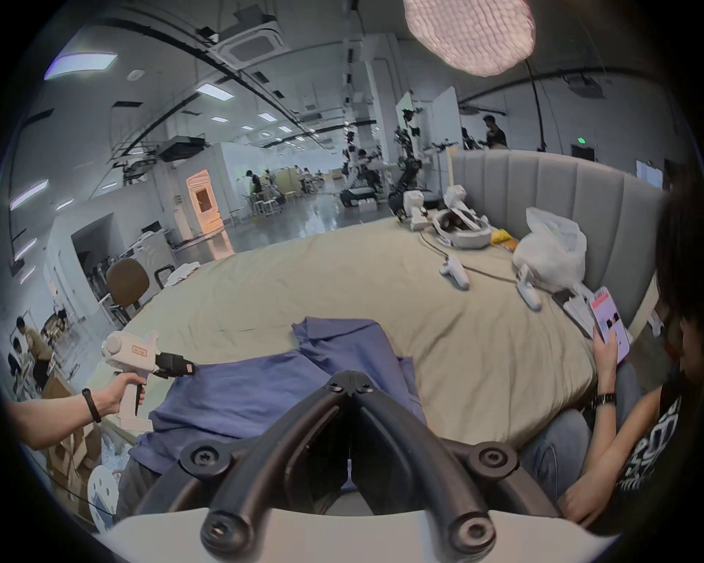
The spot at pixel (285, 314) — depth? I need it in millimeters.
548 mm
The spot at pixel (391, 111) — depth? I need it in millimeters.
4418 mm
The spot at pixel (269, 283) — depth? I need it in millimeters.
727 mm
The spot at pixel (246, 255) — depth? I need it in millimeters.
1110 mm
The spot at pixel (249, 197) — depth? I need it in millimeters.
6015 mm
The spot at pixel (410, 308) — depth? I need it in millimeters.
482 mm
